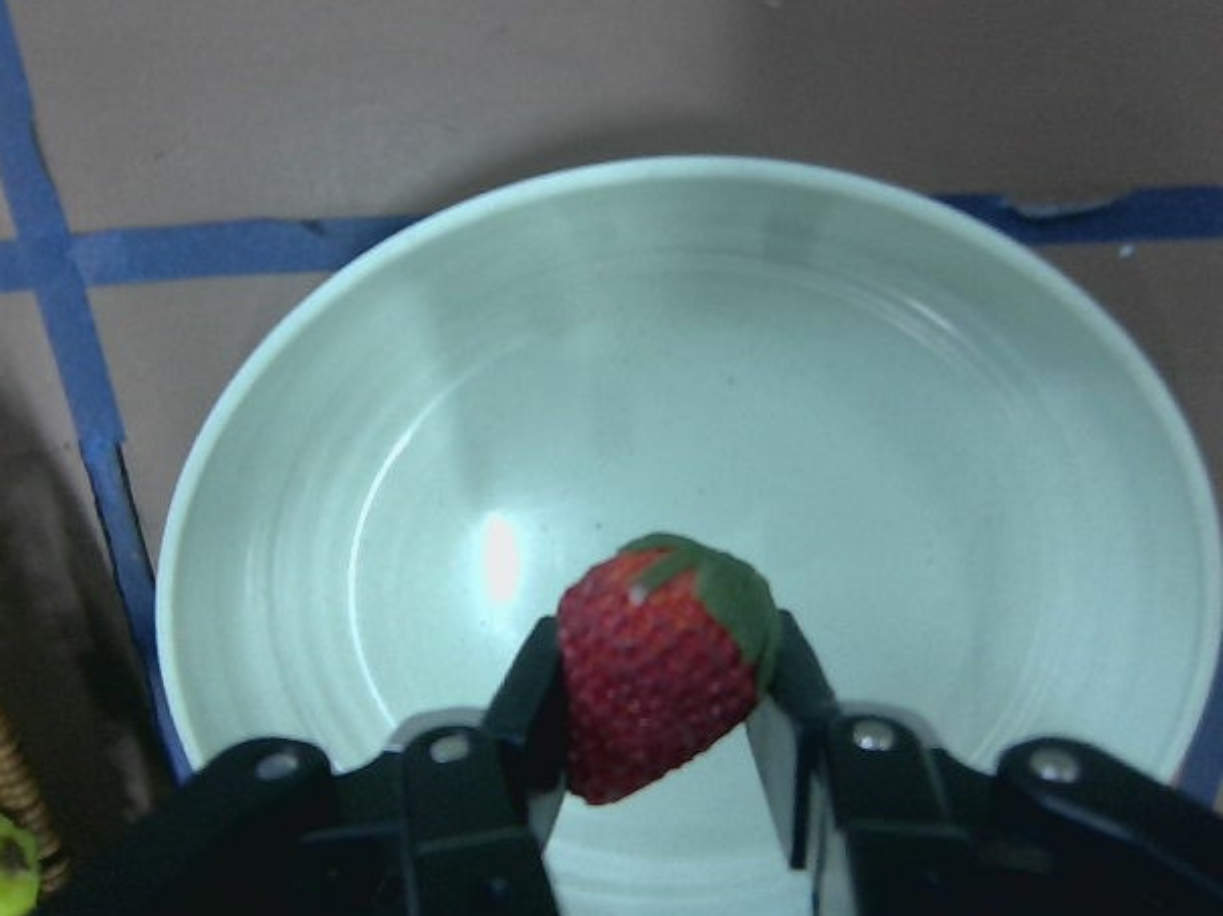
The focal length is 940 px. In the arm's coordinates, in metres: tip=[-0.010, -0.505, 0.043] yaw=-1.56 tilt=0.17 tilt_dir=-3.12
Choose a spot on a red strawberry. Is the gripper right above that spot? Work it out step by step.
Red strawberry: pixel (658, 664)
Where the gripper would land: (661, 665)
Error right in the image ≈ -0.002 m
Error up in the image ≈ 0.017 m
Image right, in the arm's axes = (cos(yaw), sin(yaw)) = (cos(-1.56), sin(-1.56)) = (0.011, -1.000)
Image up, in the arm's axes = (-sin(yaw), cos(yaw)) = (1.000, 0.011)
Move = error right · image right + error up · image up = -0.002 · (0.011, -1.000) + 0.017 · (1.000, 0.011) = (0.017, 0.002) m
Goal = tip + move = (-0.010, -0.505) + (0.017, 0.002) = (0.007, -0.503) m
Length of the move = √(0.017² + 0.002²) = 0.017 m
Lined up (within 0.02 m)? 0.017 < 0.02, so yes
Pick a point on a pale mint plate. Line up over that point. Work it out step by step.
Pale mint plate: pixel (336, 360)
Where the gripper would land: (661, 665)
Error right in the image ≈ -0.055 m
Error up in the image ≈ 0.048 m
Image right, in the arm's axes = (cos(yaw), sin(yaw)) = (cos(-1.56), sin(-1.56)) = (0.011, -1.000)
Image up, in the arm's axes = (-sin(yaw), cos(yaw)) = (1.000, 0.011)
Move = error right · image right + error up · image up = -0.055 · (0.011, -1.000) + 0.048 · (1.000, 0.011) = (0.047, 0.056) m
Goal = tip + move = (-0.010, -0.505) + (0.047, 0.056) = (0.037, -0.449) m
Length of the move = √(0.047² + 0.056²) = 0.073 m
Already lined up (within 0.02 m)? 0.073 ≥ 0.02, so no
